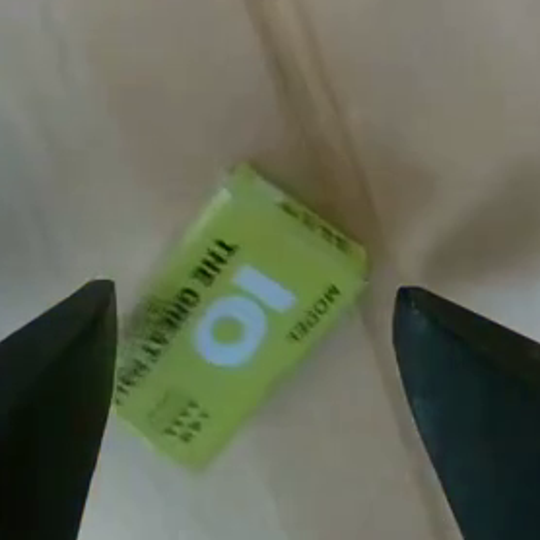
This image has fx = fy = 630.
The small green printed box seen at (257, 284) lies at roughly 11 centimetres from the camera.
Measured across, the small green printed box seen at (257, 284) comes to 3 centimetres.
